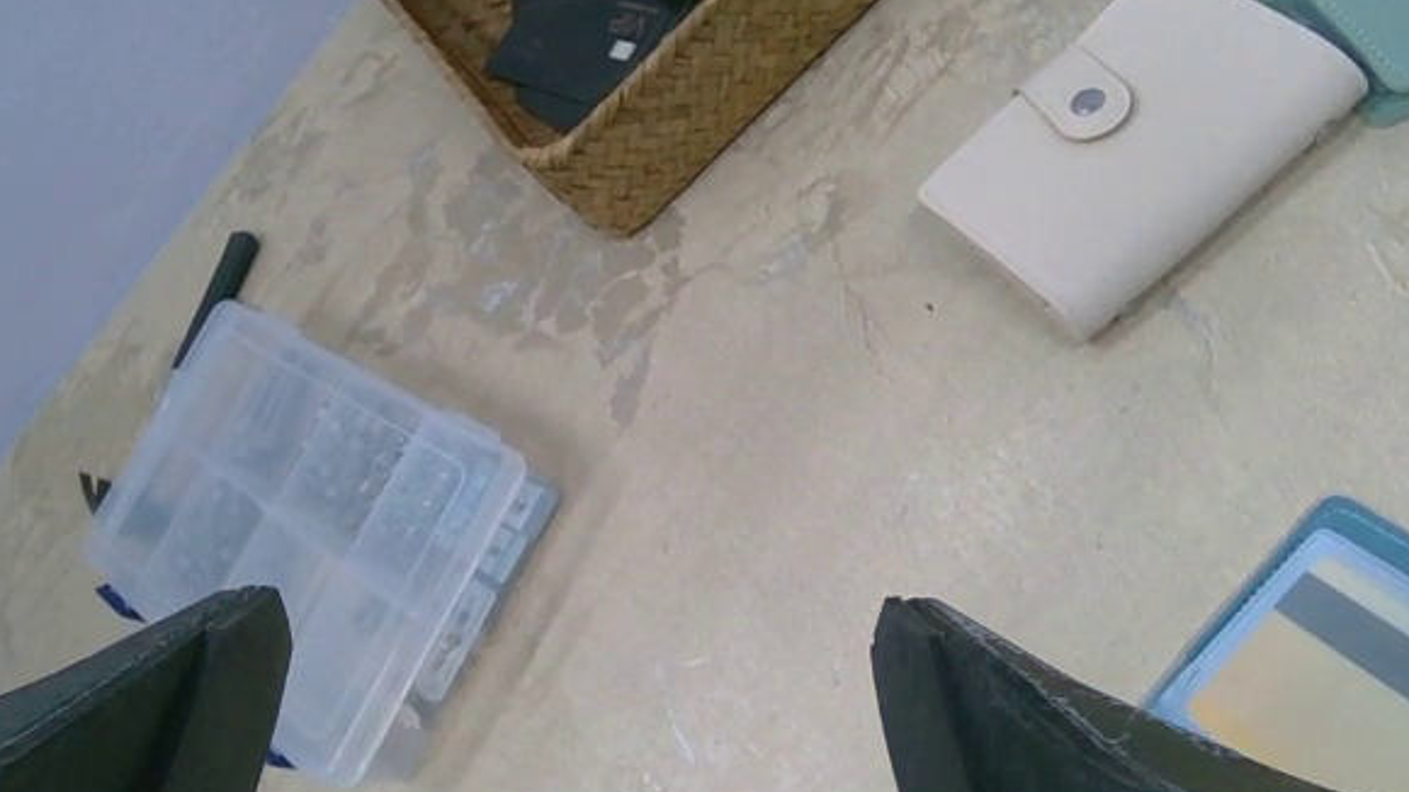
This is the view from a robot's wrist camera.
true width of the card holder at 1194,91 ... 7 centimetres
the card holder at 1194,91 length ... 10 centimetres
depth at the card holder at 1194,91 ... 31 centimetres
